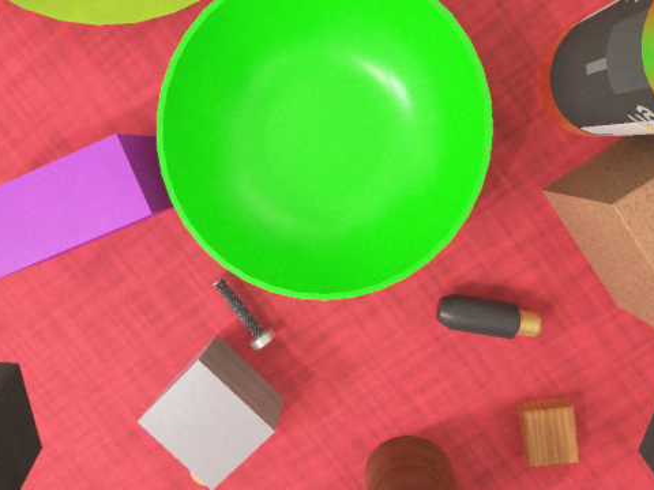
1. Find the distance between the plug at 487,316 and the bowl at 324,139.
12.5 cm
2. If I'm looking through this camera, how far away is the bottle at 643,70?
18.5 cm
3. The bottle at 643,70 to the bolt at 245,316, how far?
21.3 cm
